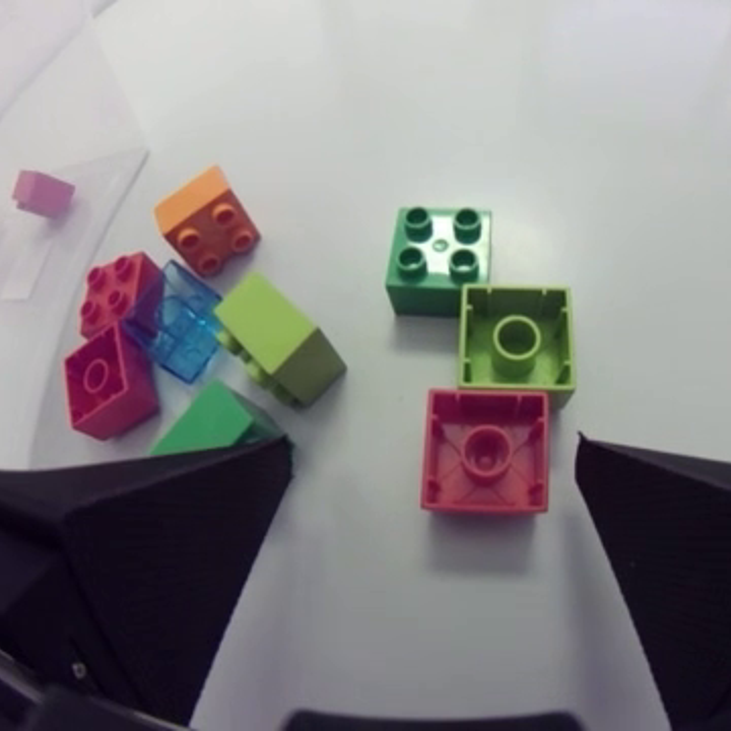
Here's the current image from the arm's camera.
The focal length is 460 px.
How far from the camera would you say the lime-green brick at column 285, row 352 is in centimeters? Digits only. -> 12.0
Give me the direct distance from the lime-green brick at column 285, row 352 to the green brick at column 439, row 256. I need it in centimeters. Digits only. -> 5.7
Distance of the green brick at column 439, row 256 from the lens in centimeters? Digits only. -> 14.4
How long is it, the lime-green brick at column 285, row 352 in centimeters? Digits only. -> 4.2
